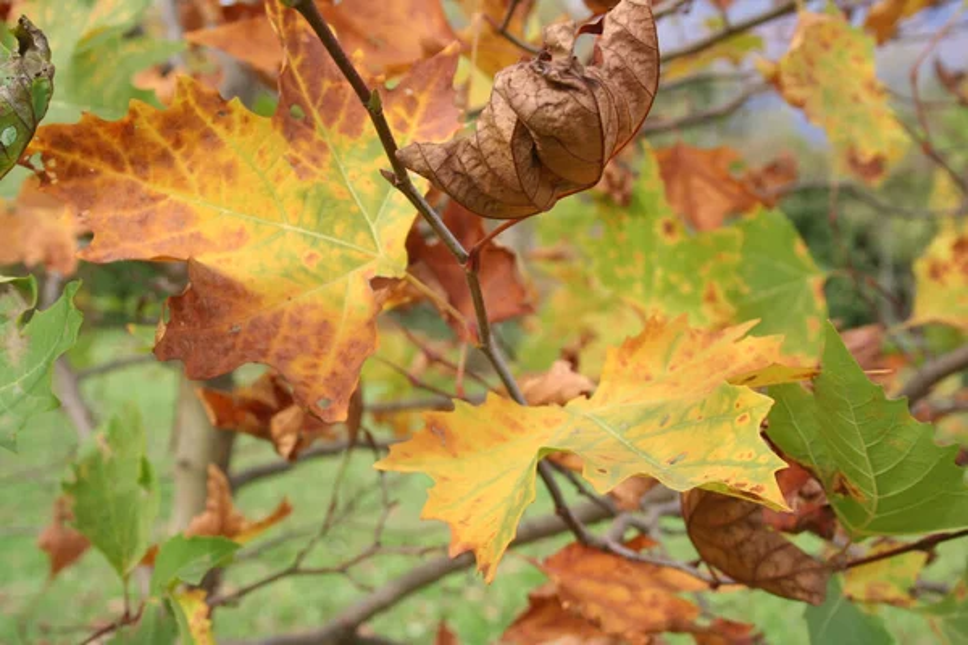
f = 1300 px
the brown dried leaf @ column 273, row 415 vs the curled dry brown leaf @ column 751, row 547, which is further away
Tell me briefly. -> The brown dried leaf is more distant.
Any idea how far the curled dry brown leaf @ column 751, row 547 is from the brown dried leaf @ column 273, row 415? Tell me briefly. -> Close to 238 mm.
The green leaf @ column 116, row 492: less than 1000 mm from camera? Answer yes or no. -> Yes.
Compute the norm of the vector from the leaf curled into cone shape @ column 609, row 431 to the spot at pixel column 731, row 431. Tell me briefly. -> approx 49 mm
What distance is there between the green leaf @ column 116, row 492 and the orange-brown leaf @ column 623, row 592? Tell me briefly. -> They're about 234 mm apart.
